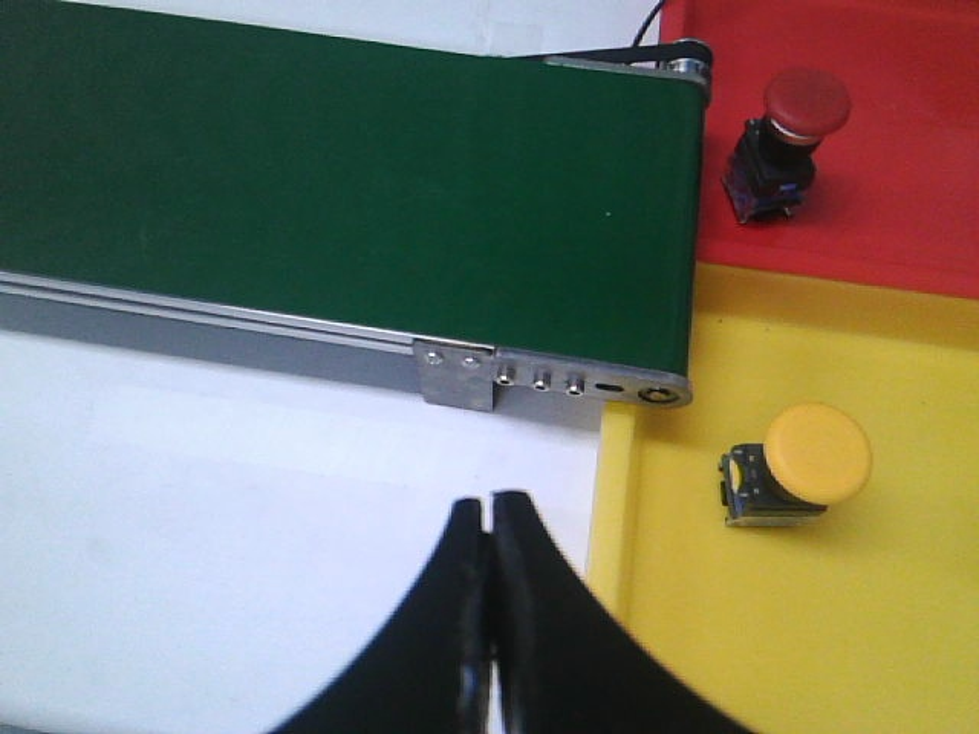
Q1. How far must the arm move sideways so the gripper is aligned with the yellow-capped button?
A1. 4.6 in right

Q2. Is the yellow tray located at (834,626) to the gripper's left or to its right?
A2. Right

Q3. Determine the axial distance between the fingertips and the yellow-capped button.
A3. About 5.8 in

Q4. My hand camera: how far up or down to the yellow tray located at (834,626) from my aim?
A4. 6.0 in down

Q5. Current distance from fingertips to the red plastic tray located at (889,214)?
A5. About 14.8 in

